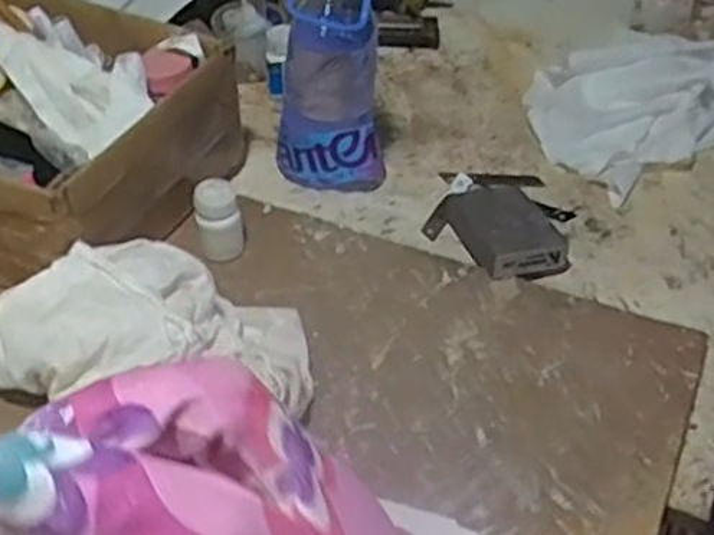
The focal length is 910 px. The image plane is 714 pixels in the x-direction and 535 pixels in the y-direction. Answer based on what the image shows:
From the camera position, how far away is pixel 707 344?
2.350 feet

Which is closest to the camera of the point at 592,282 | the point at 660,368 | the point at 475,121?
the point at 660,368

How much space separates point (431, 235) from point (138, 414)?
0.663 metres

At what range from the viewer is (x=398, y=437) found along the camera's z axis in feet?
2.131

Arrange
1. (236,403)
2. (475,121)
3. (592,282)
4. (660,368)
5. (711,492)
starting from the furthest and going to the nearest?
(475,121), (592,282), (660,368), (711,492), (236,403)

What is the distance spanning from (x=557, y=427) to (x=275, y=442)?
489mm

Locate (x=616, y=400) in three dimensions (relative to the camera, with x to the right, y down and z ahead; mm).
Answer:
(190, 98, 665)

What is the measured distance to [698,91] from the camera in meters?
0.954

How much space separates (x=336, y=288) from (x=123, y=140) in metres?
0.209

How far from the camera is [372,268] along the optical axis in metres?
0.781

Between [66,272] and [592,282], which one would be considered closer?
[66,272]

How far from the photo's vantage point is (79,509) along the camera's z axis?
0.517 ft

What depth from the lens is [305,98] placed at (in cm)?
82.1

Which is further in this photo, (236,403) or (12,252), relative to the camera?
(12,252)

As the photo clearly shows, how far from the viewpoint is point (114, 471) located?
0.163 metres

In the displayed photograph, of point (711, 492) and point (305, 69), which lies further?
point (305, 69)

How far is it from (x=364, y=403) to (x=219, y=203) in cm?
21.5

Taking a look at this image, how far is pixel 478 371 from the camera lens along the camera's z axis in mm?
692

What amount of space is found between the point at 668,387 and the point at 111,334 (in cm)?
40.5

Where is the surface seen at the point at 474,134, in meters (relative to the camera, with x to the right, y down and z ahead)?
(0.129, -0.146, 1.001)

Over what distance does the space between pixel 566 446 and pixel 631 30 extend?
0.666m

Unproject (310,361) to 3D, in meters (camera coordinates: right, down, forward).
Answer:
(-0.036, 0.073, 0.703)

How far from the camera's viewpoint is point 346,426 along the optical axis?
0.657 m
